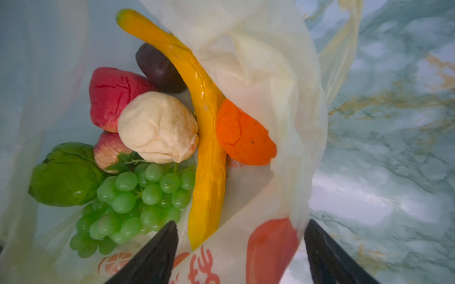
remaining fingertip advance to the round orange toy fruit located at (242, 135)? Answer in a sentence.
The gripper's remaining advance to be level with the round orange toy fruit located at (242, 135) is 48 millimeters.

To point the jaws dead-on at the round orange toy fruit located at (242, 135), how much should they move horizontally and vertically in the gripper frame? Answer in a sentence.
To line the gripper up with the round orange toy fruit located at (242, 135) in its own frame, it should move 4 millimeters to the right and 36 millimeters up.

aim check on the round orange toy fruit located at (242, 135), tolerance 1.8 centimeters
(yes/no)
no

